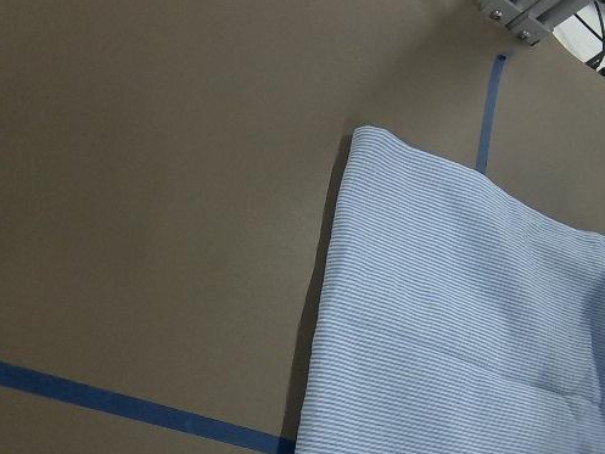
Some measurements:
Looking at the spot at pixel (541,141) and the spot at pixel (295,189), the one further back is the spot at pixel (541,141).
The estimated distance from the spot at pixel (407,247) to the spot at pixel (295,189) is 0.084 metres.
By my estimate, the spot at pixel (387,197) is 0.375 metres from the camera.
The spot at pixel (425,146) lies at roughly 0.416 metres from the camera.
The camera sees the spot at pixel (494,453) at a depth of 0.361 metres.
The range from the camera to the spot at pixel (141,63) is 0.334 metres.
The distance from the camera to the spot at pixel (407,247) is 0.372 metres.
The actual distance between the spot at pixel (494,453) and the spot at pixel (141,63) is close to 0.327 metres.
